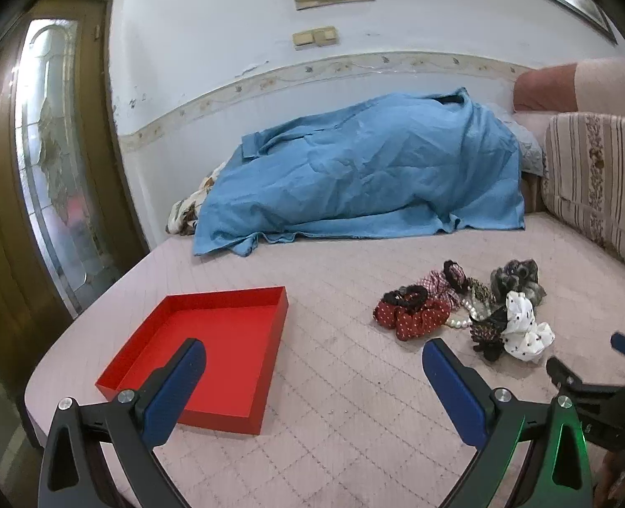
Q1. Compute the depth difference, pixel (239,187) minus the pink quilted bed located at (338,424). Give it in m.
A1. 0.570

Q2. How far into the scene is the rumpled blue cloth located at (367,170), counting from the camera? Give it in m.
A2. 0.623

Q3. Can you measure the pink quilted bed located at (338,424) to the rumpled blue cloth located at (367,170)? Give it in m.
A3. 0.575

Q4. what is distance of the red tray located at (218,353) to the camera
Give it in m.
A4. 0.321

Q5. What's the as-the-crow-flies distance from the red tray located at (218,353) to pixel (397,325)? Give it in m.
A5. 0.247

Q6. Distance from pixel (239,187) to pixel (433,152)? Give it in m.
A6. 0.580

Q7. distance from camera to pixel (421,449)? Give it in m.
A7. 0.158

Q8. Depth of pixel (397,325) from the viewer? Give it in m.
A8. 0.308

